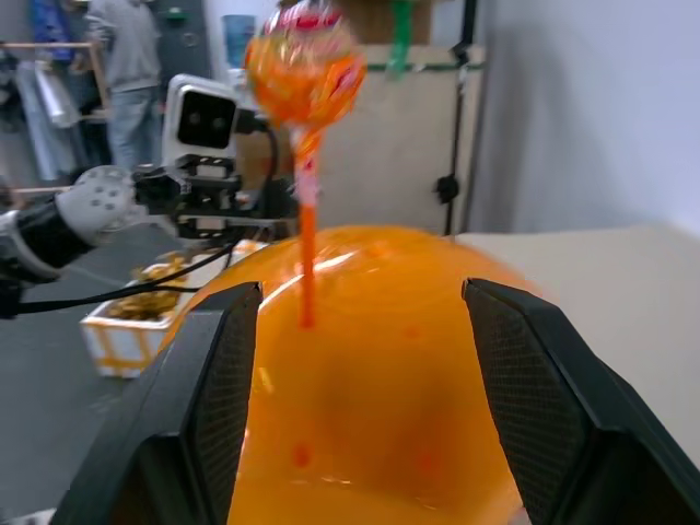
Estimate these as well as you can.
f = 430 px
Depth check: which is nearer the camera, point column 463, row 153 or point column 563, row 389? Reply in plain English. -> It's point column 563, row 389.
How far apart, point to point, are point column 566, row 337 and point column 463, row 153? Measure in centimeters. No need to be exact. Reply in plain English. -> About 106 cm.
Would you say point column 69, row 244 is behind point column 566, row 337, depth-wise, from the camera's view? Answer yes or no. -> yes
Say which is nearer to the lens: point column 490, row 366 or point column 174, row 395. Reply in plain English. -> point column 174, row 395
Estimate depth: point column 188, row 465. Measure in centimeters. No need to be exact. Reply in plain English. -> Somewhere near 6 cm.
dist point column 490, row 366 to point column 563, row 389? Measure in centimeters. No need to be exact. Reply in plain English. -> Best guess: 3 cm.
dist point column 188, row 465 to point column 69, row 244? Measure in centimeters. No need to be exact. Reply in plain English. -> ~35 cm
